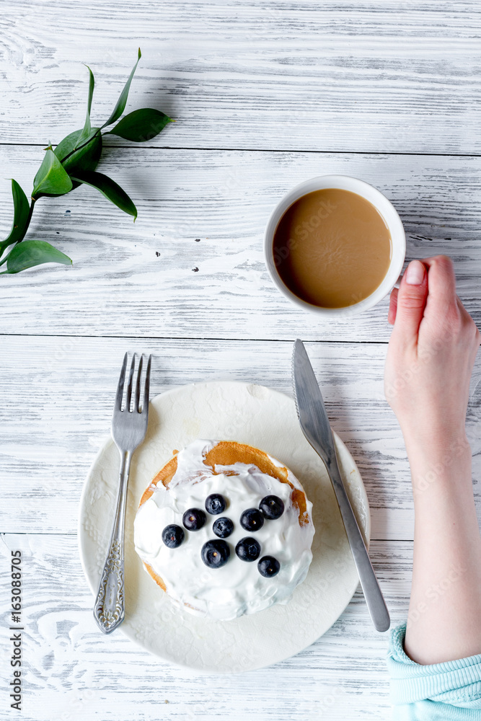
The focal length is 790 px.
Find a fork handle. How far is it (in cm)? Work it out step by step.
Pixel: (114, 562)
Edges: (107, 632), (125, 453)
Size in the image = √((125 − 107)² + (632 − 453)²) = 180 px
Actual size ≈ 12.6 cm
Distance from the camera = focal length × actual size / size in the image = 790 × 12.6 / 180 = 55.3 cm
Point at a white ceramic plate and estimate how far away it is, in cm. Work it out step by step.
Pixel: (282, 443)
Edges: (197, 385), (252, 668)
Size in the image = √((252 − 197)² + (668 − 385)²) = 288 px
Actual size ≈ 20.6 cm
Distance from the camera = focal length × actual size / size in the image = 790 × 20.6 / 288 = 56.5 cm
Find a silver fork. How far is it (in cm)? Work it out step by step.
Pixel: (126, 446)
Edges: (107, 632), (135, 355)
Size in the image = √((135 − 107)² + (632 − 355)²) = 278 px
Actual size ≈ 19.5 cm
Distance from the camera = focal length × actual size / size in the image = 790 × 19.5 / 278 = 55.4 cm
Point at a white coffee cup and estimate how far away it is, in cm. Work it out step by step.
Pixel: (378, 205)
Edges: (281, 200), (396, 277)
Size in the image = √((396 − 281)² + (277 − 200)²) = 138 px
Actual size ≈ 9.7 cm
Distance from the camera = focal length × actual size / size in the image = 790 × 9.7 / 138 = 55.5 cm
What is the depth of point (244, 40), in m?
0.594
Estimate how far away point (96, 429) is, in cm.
59.7
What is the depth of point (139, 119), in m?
0.580
